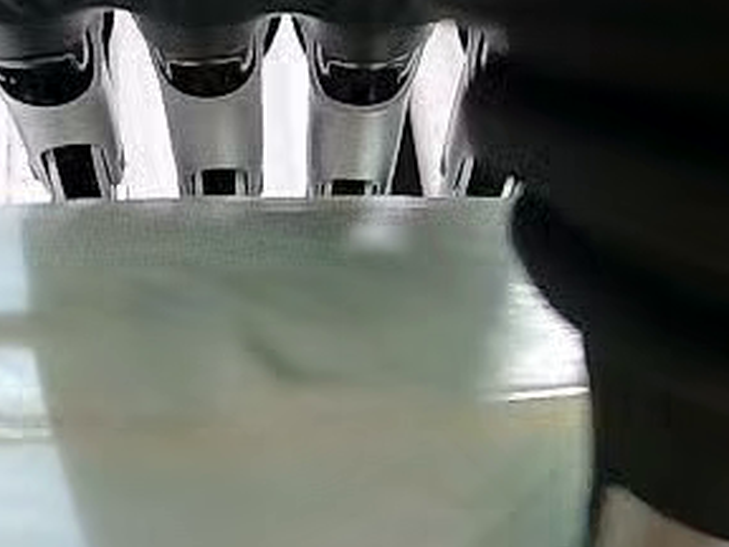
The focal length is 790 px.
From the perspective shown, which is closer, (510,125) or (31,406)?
(510,125)

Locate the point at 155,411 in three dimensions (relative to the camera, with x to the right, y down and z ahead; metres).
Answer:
(-0.026, 0.017, 0.094)

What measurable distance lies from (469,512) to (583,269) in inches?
1.55

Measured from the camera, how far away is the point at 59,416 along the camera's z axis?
93mm

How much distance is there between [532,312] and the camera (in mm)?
110

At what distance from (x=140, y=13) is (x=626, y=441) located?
0.06 metres

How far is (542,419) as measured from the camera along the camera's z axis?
100 millimetres

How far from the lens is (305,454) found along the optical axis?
0.10 metres

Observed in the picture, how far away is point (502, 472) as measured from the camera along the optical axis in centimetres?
9.8

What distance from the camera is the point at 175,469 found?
3.63 inches

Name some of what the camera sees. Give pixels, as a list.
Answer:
- cabbage [115,492]

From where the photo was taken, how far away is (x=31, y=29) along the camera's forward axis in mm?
98

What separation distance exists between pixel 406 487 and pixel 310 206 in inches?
1.76

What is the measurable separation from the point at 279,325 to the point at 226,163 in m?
0.05

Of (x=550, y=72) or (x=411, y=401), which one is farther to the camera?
(x=411, y=401)

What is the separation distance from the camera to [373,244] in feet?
0.37

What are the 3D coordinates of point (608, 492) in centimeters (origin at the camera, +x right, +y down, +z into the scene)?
(2.5, 2.3, 8.1)

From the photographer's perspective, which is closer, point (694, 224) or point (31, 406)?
point (694, 224)
